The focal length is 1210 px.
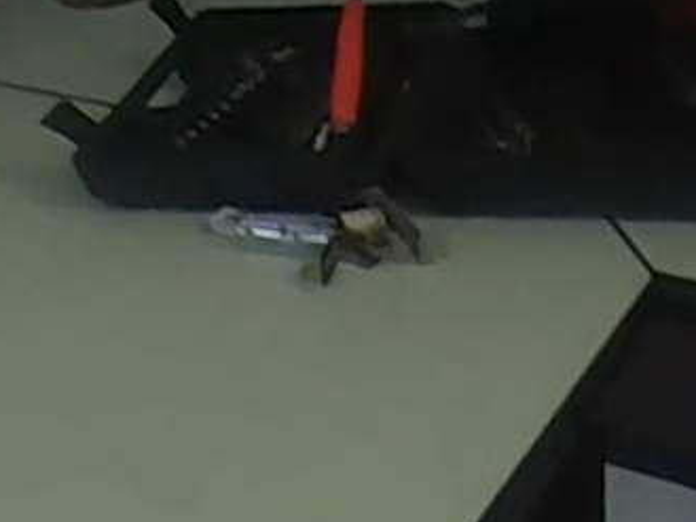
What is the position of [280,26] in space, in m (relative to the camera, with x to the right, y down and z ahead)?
(-0.042, -0.146, 0.755)

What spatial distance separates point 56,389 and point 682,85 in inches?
13.41

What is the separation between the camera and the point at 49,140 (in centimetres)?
62.5

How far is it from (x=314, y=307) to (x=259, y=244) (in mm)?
46

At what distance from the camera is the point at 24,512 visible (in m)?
0.61

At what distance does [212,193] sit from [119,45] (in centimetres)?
19.3

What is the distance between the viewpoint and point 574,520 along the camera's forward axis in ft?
2.17

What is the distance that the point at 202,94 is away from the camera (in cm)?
74.5

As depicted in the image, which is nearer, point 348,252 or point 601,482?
point 348,252

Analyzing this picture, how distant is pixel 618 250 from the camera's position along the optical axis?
540mm

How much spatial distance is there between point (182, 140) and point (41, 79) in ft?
0.64

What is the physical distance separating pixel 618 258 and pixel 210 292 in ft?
0.62

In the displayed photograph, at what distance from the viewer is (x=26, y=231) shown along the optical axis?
59.9cm

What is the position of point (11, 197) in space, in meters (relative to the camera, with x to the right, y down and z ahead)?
(-0.170, -0.032, 0.614)

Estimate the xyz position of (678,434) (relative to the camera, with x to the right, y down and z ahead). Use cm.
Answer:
(16.2, 8.5, 58.9)

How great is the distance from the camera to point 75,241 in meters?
0.59

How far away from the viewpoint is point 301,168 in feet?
1.97

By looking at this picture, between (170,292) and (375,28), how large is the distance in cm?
22.0

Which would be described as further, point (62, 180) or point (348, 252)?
point (62, 180)

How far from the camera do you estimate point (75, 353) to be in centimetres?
58.3
